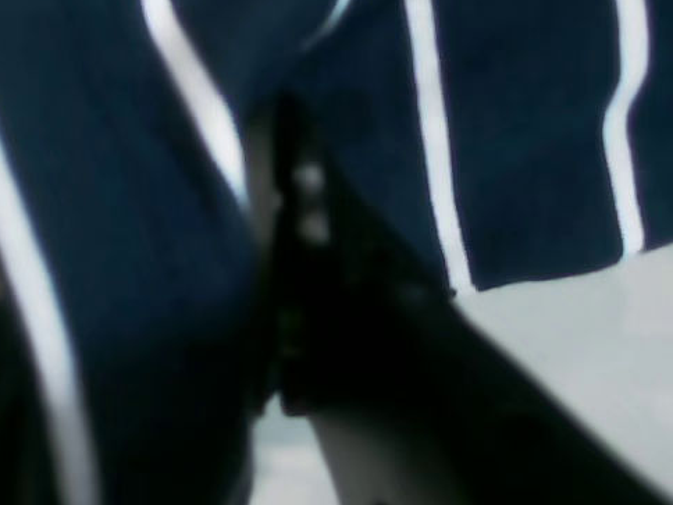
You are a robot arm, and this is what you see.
closer one? the spot at pixel <460, 376> / the spot at pixel <463, 205>
Format: JSON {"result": "spot at pixel <460, 376>"}
camera to the spot at pixel <374, 60> distance pls
Report lengths in centimeters. Format: JSON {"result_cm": 12.9}
what's the real distance the spot at pixel <494, 391> to the spot at pixel <549, 333>
Report lengths in centimeters. Format: JSON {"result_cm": 9.9}
From where this photo was taken, how far away is the spot at pixel <480, 206> in centimeters? Format: JSON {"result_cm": 14.4}
If you measured straight from the spot at pixel <374, 60> to the spot at pixel <463, 205> with a ruler, what would you get in centimeters? Format: JSON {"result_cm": 3.2}
How far off is the spot at pixel <494, 391> from whoever took this picture in centimeters? Format: JSON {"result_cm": 7.1}
I need to know: is the spot at pixel <549, 333> over 10 cm from the camera? Format: JSON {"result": true}
So how far away from us is the spot at pixel <387, 96> in this picture in centimeters? Format: JSON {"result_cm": 13.2}
